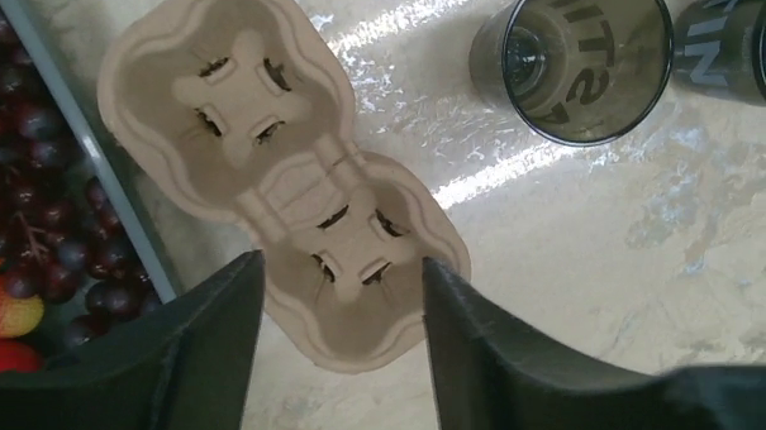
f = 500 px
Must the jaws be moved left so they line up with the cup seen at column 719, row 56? No
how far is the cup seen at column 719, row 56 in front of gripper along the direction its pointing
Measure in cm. 15.7 centimetres in the pointing direction.
